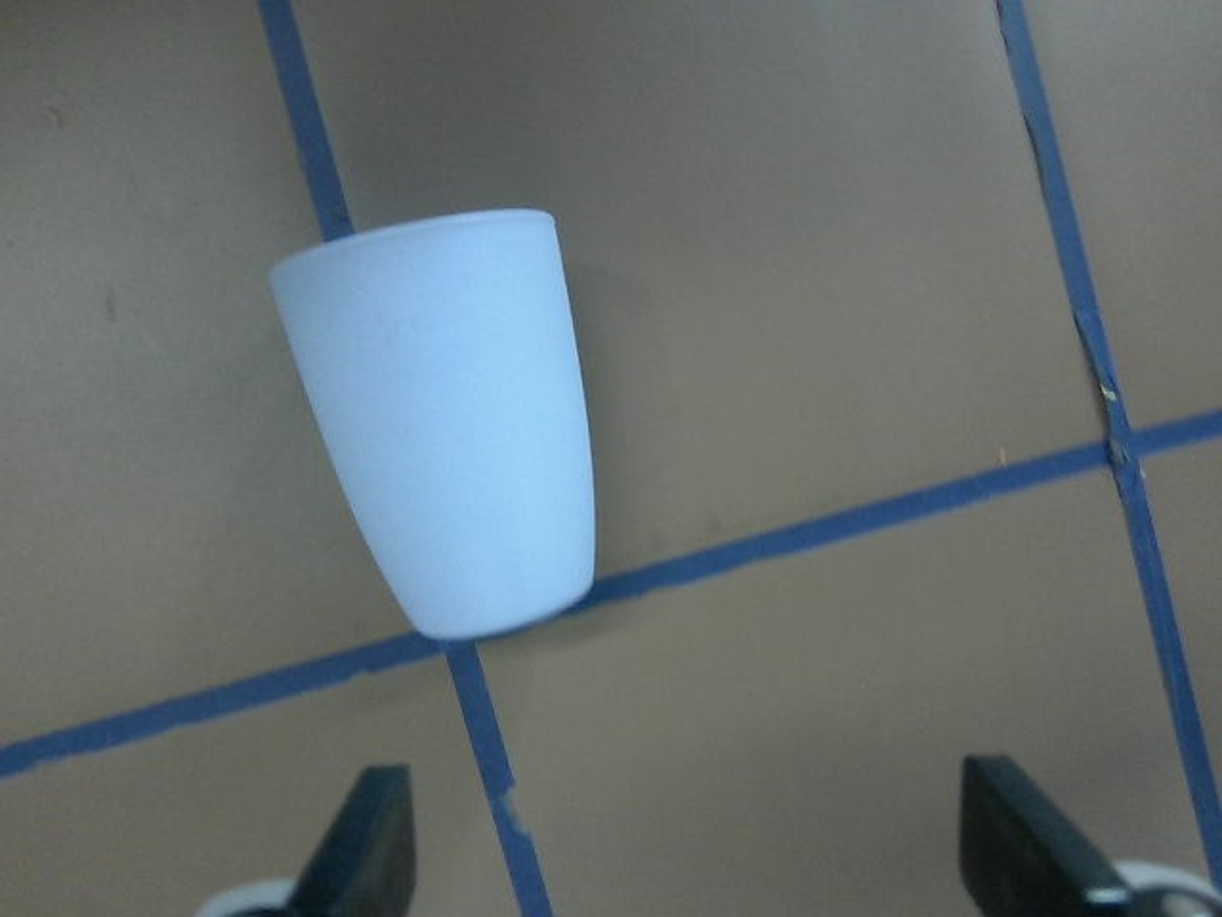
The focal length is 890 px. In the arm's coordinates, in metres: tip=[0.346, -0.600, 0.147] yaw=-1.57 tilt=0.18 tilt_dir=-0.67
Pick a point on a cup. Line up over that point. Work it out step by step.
Cup: at (430, 325)
Where the gripper would land: (605, 645)
Gap right in the picture ~ -0.051 m
Gap up in the picture ~ 0.098 m
Picture right, in the arm's axes = (cos(yaw), sin(yaw)) = (cos(-1.57), sin(-1.57)) = (0.001, -1.000)
Picture up, in the arm's axes = (-sin(yaw), cos(yaw)) = (1.000, 0.001)
Move = gap right * picture right + gap up * picture up = -0.051 * (0.001, -1.000) + 0.098 * (1.000, 0.001) = (0.098, 0.051) m
New position = tip + move = (0.346, -0.600) + (0.098, 0.051) = (0.444, -0.549) m
Length of the move = sqrt(0.098**2 + 0.051**2) = 0.110 m
Already lined up (within 0.02 m)? 0.110 >= 0.02, so no
